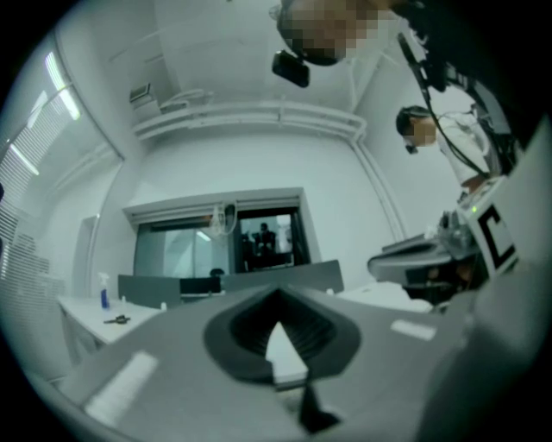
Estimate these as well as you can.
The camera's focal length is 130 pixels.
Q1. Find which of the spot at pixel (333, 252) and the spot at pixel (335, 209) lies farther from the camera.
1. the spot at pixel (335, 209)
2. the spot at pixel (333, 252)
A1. 1. the spot at pixel (335, 209)

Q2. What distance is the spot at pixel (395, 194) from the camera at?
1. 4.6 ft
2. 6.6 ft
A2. 1. 4.6 ft

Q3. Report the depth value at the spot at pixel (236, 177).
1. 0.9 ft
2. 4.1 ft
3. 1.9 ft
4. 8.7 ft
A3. 2. 4.1 ft

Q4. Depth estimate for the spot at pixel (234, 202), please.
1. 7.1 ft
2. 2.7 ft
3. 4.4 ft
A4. 3. 4.4 ft

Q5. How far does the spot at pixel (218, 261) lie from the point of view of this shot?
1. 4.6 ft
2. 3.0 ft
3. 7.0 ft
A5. 1. 4.6 ft

